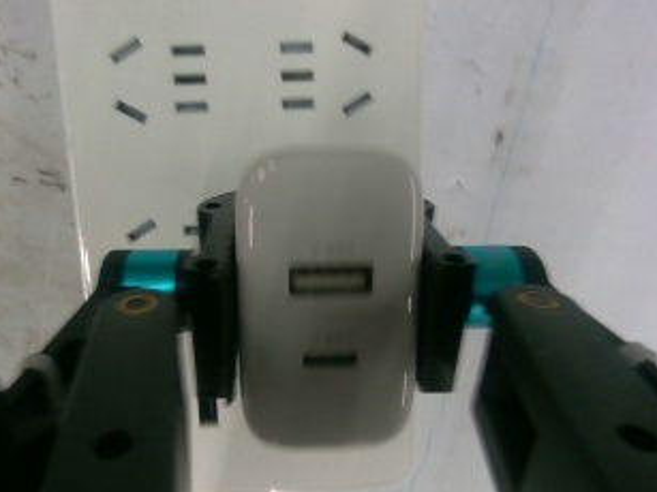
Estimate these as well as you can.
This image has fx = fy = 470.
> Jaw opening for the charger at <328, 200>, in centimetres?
2.5 centimetres
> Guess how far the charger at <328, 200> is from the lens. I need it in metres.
0.063 metres
